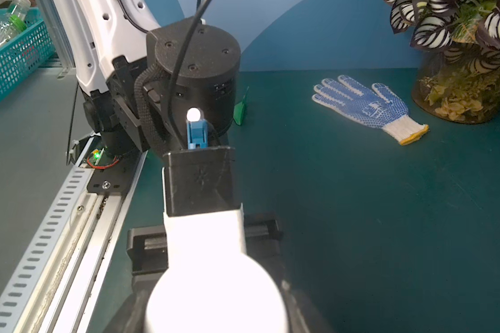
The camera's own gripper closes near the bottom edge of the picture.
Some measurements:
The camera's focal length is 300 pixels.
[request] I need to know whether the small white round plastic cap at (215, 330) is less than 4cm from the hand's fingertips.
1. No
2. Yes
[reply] 2
